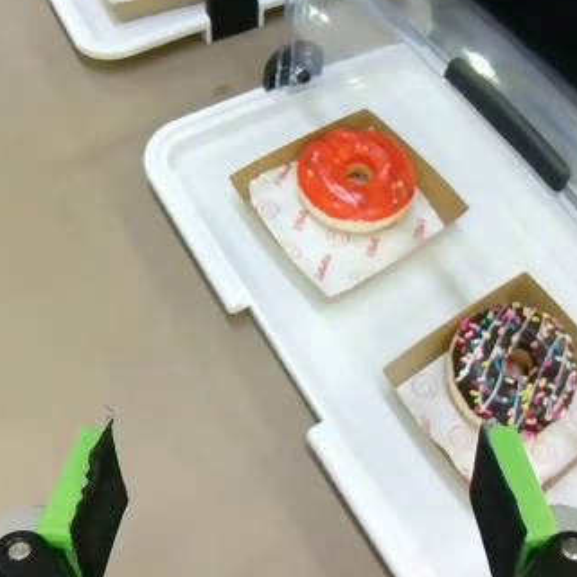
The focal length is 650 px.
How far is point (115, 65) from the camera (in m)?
0.602
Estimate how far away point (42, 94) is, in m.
0.580
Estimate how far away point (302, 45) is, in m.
0.518
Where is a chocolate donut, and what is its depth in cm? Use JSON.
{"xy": [516, 372], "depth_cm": 41.6}
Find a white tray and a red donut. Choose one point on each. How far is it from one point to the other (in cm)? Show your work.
White tray: at (392, 475), depth ≈ 40.9 cm
Red donut: at (356, 173), depth ≈ 50.3 cm
Gap across the image ≈ 21.0 cm
Depth gap = 50.3 - 40.9 = 9.4 cm
Straight-line distance = √(gap across the image² + depth gap²) = √(21.0² + 9.4²) = 23.0 cm
